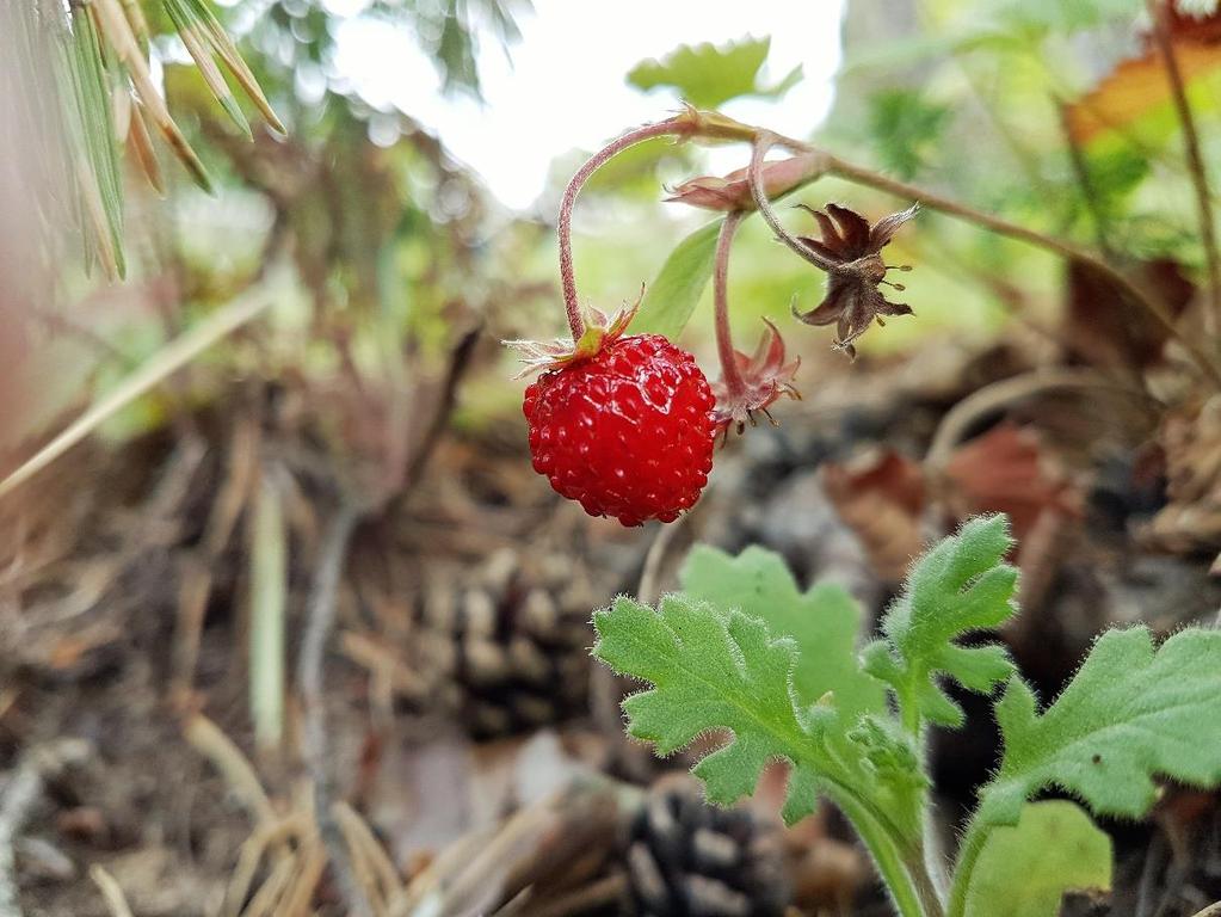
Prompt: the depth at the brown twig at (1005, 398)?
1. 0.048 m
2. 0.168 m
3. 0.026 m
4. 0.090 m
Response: 2. 0.168 m

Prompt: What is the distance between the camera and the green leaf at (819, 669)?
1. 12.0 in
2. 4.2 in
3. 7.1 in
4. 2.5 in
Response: 2. 4.2 in

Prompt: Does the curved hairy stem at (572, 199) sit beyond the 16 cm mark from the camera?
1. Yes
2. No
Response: 2. No

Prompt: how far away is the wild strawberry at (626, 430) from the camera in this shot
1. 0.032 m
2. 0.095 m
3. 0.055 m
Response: 2. 0.095 m

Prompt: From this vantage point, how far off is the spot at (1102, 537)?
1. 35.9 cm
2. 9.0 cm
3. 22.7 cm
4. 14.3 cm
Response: 4. 14.3 cm

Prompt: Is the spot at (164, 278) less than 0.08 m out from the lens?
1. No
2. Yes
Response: 1. No

